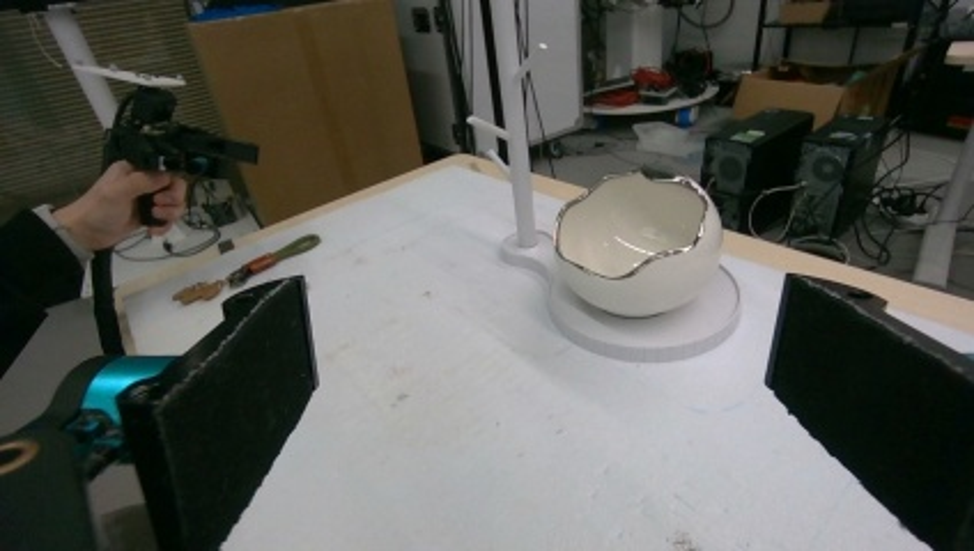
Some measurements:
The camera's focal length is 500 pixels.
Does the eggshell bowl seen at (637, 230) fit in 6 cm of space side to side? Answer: No
